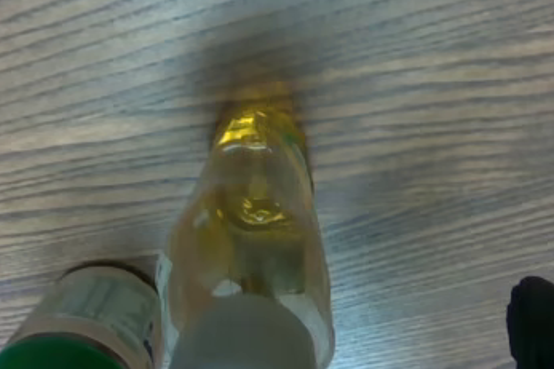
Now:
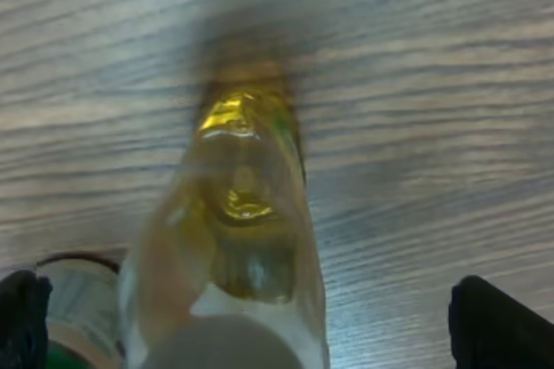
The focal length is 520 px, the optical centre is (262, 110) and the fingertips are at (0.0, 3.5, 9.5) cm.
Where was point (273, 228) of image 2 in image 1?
[285, 232]
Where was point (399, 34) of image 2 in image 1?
[397, 54]
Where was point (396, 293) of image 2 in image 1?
[401, 295]
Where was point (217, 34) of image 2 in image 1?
[231, 58]
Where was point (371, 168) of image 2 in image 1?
[374, 178]
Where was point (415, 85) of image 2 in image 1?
[414, 101]
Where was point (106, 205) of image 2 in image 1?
[130, 215]
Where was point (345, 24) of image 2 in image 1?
[348, 47]
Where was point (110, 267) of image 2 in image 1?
[135, 273]
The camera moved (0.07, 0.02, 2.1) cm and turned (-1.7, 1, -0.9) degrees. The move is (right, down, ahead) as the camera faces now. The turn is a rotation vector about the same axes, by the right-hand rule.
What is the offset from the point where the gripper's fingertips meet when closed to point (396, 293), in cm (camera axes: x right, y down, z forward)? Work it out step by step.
In image 1: (401, 295)
Lens distortion: small
Corrected for the turn = (401, 295) rotated by (1.7, -1, 0.9) degrees = (387, 279)
Disparity in y = 279 - 293 = -14 px
Pixels from centre = 279 - 110 = 169 px
Depth = (focal length * move down - pixels from centre * move ahead) / disparity = (520 * 0.02 - 169 * 2.1) / (-14) = (10.4 - 354.9) / (-14) = -344.5 / (-14) = 24.6 cm
Right of the camera = (x - centre x) * depth / focal length = (396 - 262) * 24.6 / 520 = 6.3 cm
Down from the camera = (y - centre y) * depth / focal length = (293 - 110) * 24.6 / 520 = 8.7 cm
From the fingertips = (right, down, depth) - fingertips = (6.3, 8.7, 24.6) - (0.0, 3.5, 9.5) = (6.3, 5.2, 15.1) cm
Would the fingertips close on that exact spot? no
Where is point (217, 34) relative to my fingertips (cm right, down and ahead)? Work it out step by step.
In image 1: (231, 58)
Lens distortion: small
Corrected for the turn = (231, 58) rotated by (1.7, -1, 0.9) degrees = (223, 42)
Disparity in y = 42 - 34 = 8 px, too small to triangulate
Estimated depth ≈ 21.7 cm
Right of the camera = (x - centre x) * depth / focal length = (217 - 262) * 21.7 / 520 = -1.9 cm
Down from the camera = (y - centre y) * depth / focal length = (34 - 110) * 21.7 / 520 = -3.2 cm
From the fingertips = (right, down, depth) - fingertips = (-1.9, -3.2, 21.7) - (0.0, 3.5, 9.5) = (-1.9, -6.7, 12.2) cm
Would the fingertips close on that exact spot? no
